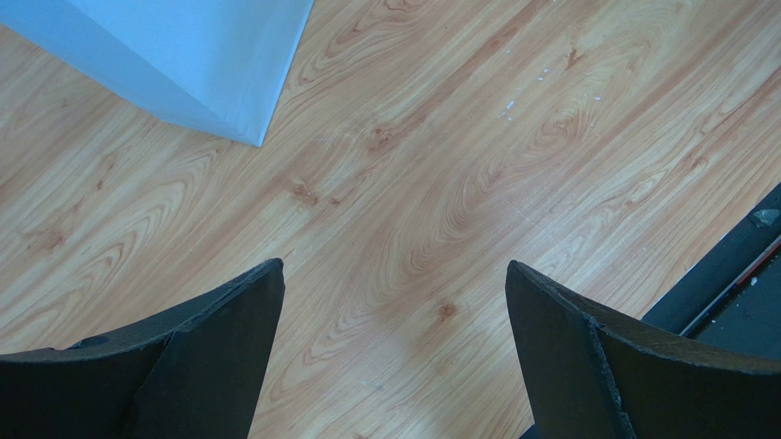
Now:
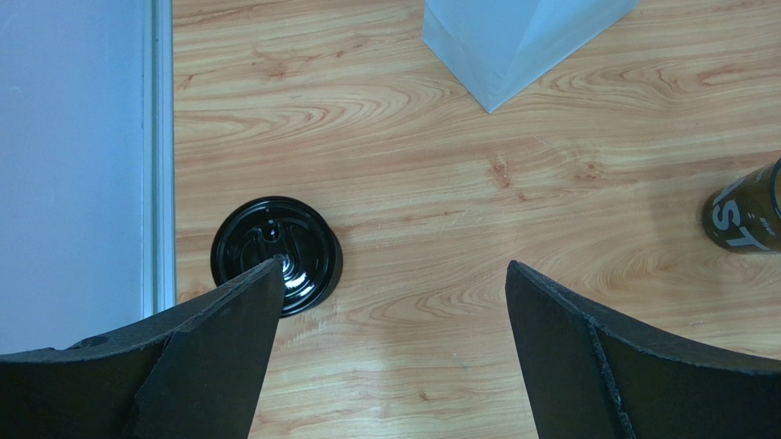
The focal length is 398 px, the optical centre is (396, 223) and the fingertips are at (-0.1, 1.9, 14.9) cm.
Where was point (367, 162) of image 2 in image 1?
[184, 265]
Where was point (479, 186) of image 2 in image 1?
[292, 218]
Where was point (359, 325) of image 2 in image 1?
[267, 415]
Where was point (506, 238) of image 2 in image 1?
[343, 249]
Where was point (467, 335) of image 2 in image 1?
[363, 358]
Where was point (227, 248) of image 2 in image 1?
out of view
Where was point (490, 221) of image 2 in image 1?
[320, 243]
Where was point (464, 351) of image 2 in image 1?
[370, 374]
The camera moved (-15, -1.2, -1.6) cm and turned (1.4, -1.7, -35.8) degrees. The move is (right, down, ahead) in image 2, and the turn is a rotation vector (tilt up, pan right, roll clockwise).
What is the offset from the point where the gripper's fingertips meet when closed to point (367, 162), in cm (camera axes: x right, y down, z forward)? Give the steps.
Same point in image 1: (184, 265)
Lens distortion: small
With the camera's turn undone = (184, 265) rotated by (-1.4, 1.7, 35.8) degrees = (211, 147)
Shift in x = 211 − 367 = -156 px
Pixels from centre = 211 − 396 = -185 px
Depth = (focal length × move right − pixels from centre × move ahead) ÷ shift = (398 × (-15) − (-185) × (-1.6)) ÷ (-156) = (-5970 − 296) ÷ (-156) = -6266 ÷ (-156) = 40.2 cm
Right of the camera = (x − centre x) × depth ÷ focal length = (367 − 396) × 40.2 ÷ 398 = -2.9 cm
Down from the camera = (y − centre y) × depth ÷ focal length = (162 − 223) × 40.2 ÷ 398 = -6.2 cm
Offset = (right, down, depth) − fingertips = (-2.9, -6.2, 40.2) − (-0.1, 1.9, 14.9) = (-2.8, -8.1, 25.3) cm
Between the fingers? no
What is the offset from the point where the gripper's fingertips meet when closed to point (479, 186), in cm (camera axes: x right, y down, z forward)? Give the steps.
Same point in image 1: (292, 218)
Lens distortion: small
With the camera's turn undone = (292, 218) rotated by (-1.4, 1.7, 35.8) degrees = (323, 171)
Shift in x = 323 − 479 = -156 px
Pixels from centre = 323 − 396 = -73 px
Depth = (focal length × move right − pixels from centre × move ahead) ÷ shift = (398 × (-15) − (-73) × (-1.6)) ÷ (-156) = (-5970 − 116.8) ÷ (-156) = -6086.8 ÷ (-156) = 39.0 cm
Right of the camera = (x − centre x) × depth ÷ focal length = (479 − 396) × 39.0 ÷ 398 = 8.1 cm
Down from the camera = (y − centre y) × depth ÷ focal length = (186 − 223) × 39.0 ÷ 398 = -3.6 cm
Offset = (right, down, depth) − fingertips = (8.1, -3.6, 39.0) − (-0.1, 1.9, 14.9) = (8.2, -5.5, 24.1) cm
Between the fingers? no
